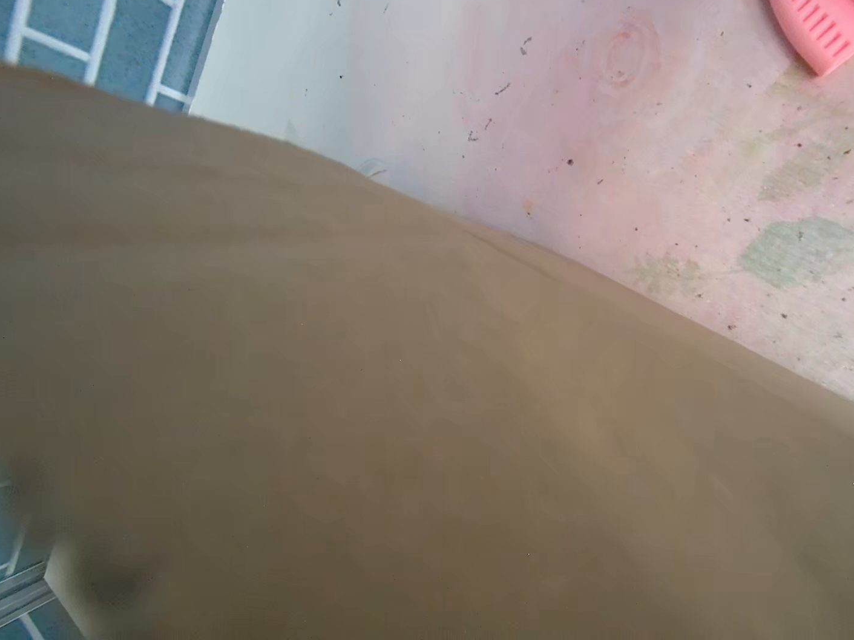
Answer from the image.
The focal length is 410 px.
For a straight-on approach to the pink plastic utility knife, shift the end effector 155mm to the right and 121mm up.
The along-axis distance from the fingertips to the pink plastic utility knife works out to 154mm.
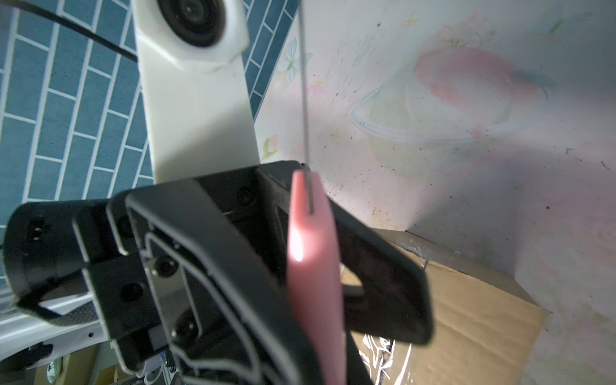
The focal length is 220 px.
The along-axis distance from the fingertips to the brown cardboard express box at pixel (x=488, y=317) works out to 34mm.
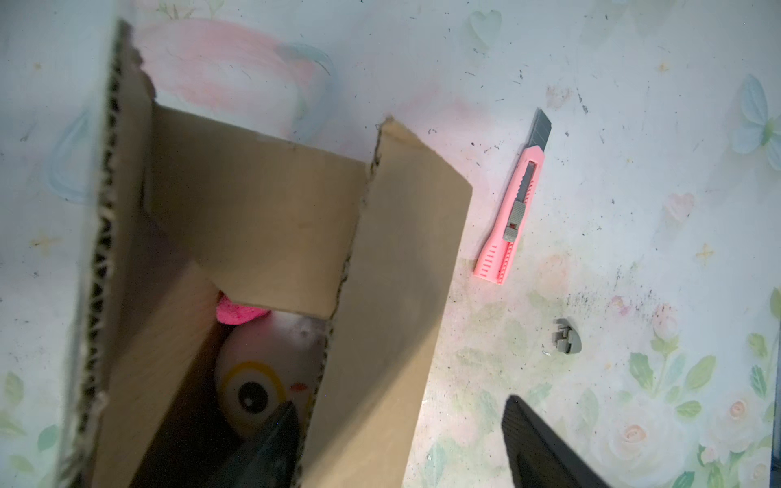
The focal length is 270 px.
The along-axis distance from the fingertips to the pink utility knife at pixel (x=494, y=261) works out to 195mm.
